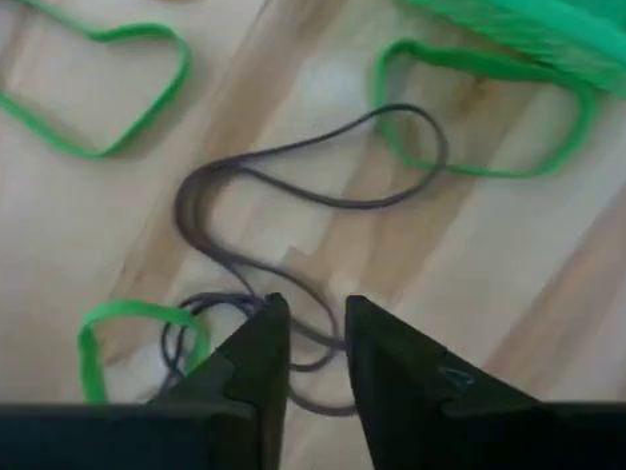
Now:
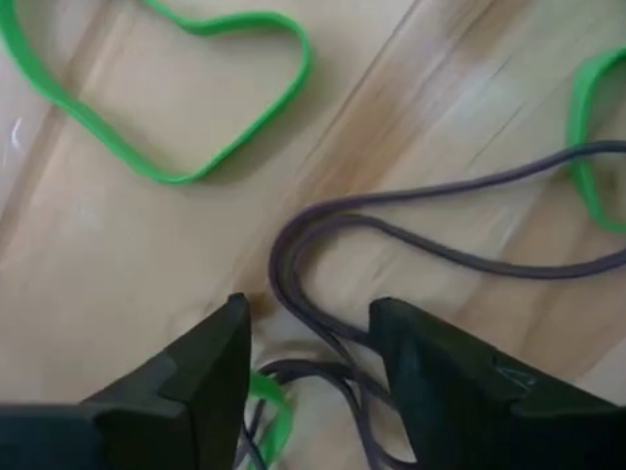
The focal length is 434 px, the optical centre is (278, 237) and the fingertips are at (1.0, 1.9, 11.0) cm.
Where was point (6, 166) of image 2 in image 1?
out of view
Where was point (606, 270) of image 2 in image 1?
[414, 196]
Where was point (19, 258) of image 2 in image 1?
out of view
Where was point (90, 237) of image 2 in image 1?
[22, 207]
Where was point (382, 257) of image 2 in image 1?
[262, 200]
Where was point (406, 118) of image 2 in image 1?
[265, 95]
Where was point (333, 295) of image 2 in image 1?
[229, 235]
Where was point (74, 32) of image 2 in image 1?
out of view
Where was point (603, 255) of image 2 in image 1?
[408, 187]
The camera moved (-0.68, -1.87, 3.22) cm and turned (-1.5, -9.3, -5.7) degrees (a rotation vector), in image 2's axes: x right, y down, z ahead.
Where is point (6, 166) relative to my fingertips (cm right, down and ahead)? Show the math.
Same point in image 1: out of view, so can't triangulate
Estimated depth ≈ 10.6 cm
Right of the camera = (x − centre x) × depth / focal length = (6 − 278) × 10.6 / 434 = -6.6 cm
Down from the camera = (y − centre y) × depth / focal length = (166 − 237) × 10.6 / 434 = -1.7 cm
Offset = (right, down, depth) − fingertips = (-6.6, -1.7, 10.6) − (1.0, 1.9, 11.0) = (-7.6, -3.6, -0.4) cm
Between the fingers? no
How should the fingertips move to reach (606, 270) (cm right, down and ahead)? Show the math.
Same point in image 1: (414, 196)
Lens distortion: small
Corrected for the turn = (414, 196) rotated by (1.5, 9.3, 5.7) degrees = (501, 200)
Disparity in x = 501 − 606 = -105 px
Pixels from centre = 501 − 278 = 223 px
Depth = (focal length × move right − pixels from centre × move ahead) / disparity = (434 × (-0.68) − 223 × 3.22) / (-105) = (-295.12 − 718.06) / (-105) = -1013.18 / (-105) = 9.6 cm
Right of the camera = (x − centre x) × depth / focal length = (606 − 278) × 9.6 / 434 = 7.3 cm
Down from the camera = (y − centre y) × depth / focal length = (270 − 237) × 9.6 / 434 = 0.7 cm
Offset = (right, down, depth) − fingertips = (7.3, 0.7, 9.6) − (1.0, 1.9, 11.0) = (6.3, -1.2, -1.4) cm
Between the fingers? no
